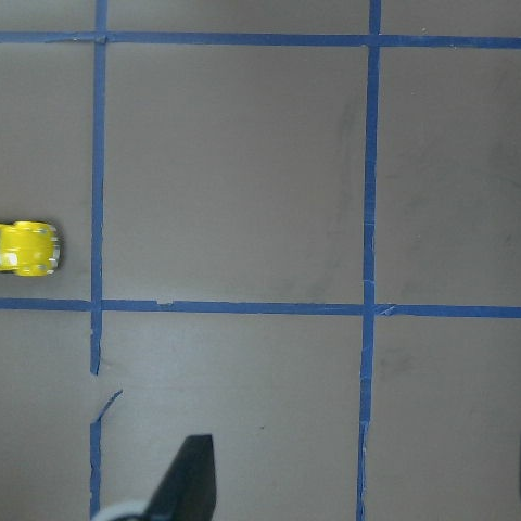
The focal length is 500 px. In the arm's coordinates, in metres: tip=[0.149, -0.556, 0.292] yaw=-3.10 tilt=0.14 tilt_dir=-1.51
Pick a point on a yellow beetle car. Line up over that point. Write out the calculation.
Yellow beetle car: pixel (22, 249)
Going straight down, the gripper lands at: (342, 334)
Offset right in the image ≈ -0.273 m
Offset up in the image ≈ 0.080 m
Image right, in the arm's axes = (cos(yaw), sin(yaw)) = (cos(-3.10), sin(-3.10)) = (-0.999, -0.042)
Image up, in the arm's axes = (-sin(yaw), cos(yaw)) = (0.042, -0.999)
Move = offset right × image right + offset up × image up = -0.273 × (-0.999, -0.042) + 0.080 × (0.042, -0.999) = (0.276, -0.068) m
Goal = tip + move = (0.149, -0.556) + (0.276, -0.068) = (0.425, -0.624) m
Distance to move = √(0.276² + (-0.068)²) = 0.284 m
Lined up to begin with (within 0.02 m)? 0.284 ≥ 0.02, so no
